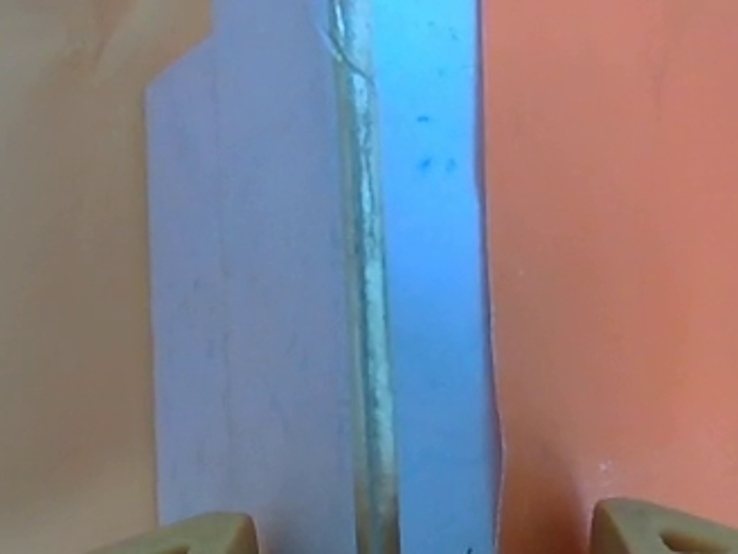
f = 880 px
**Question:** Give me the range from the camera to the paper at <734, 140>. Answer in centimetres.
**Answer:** Close to 11.2 cm.

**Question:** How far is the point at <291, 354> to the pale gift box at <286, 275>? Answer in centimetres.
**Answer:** Looks like 0.8 cm.

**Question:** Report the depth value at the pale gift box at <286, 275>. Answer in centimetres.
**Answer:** 9.2 cm, roughly.

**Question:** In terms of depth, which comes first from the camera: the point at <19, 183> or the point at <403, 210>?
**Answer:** Closer: the point at <403, 210>

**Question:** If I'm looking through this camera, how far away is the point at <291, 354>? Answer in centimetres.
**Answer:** Depth: 9.1 cm.

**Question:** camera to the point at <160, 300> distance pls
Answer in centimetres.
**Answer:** About 13.4 cm from the camera.

